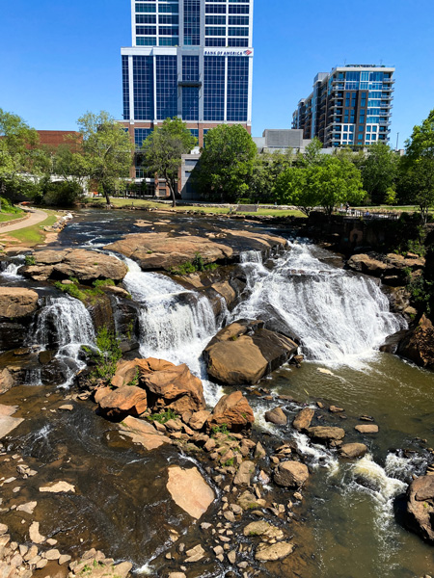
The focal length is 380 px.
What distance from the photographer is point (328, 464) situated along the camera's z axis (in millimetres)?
11008

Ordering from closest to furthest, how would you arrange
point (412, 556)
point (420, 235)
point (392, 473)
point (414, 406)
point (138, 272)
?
1. point (412, 556)
2. point (392, 473)
3. point (414, 406)
4. point (138, 272)
5. point (420, 235)

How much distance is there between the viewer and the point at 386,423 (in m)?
13.3

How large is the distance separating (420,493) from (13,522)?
9.16 m

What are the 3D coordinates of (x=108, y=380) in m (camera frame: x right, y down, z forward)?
(-3.89, 3.27, 13.77)

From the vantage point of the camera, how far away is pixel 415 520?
877 cm

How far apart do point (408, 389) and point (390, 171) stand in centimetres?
5616

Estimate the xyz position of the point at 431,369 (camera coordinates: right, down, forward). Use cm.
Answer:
(1009, 378, 1805)

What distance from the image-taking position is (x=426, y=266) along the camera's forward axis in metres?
24.5

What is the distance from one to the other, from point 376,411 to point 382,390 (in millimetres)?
1974

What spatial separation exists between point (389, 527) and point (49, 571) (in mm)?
7333

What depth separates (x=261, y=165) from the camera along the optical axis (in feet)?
234

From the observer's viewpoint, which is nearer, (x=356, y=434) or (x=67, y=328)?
(x=356, y=434)

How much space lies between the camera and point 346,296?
23062mm

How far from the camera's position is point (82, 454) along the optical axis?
10.3 meters

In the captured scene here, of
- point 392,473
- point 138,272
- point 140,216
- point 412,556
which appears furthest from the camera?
point 140,216

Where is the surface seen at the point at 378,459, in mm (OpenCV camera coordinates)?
(4782, 5039, 11367)

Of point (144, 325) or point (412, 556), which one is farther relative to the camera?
point (144, 325)

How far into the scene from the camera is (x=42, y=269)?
19.5m

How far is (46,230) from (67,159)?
47.0 meters

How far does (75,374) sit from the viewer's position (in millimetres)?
14641

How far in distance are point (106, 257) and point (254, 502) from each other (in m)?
15.3

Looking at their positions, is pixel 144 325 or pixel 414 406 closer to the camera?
pixel 414 406
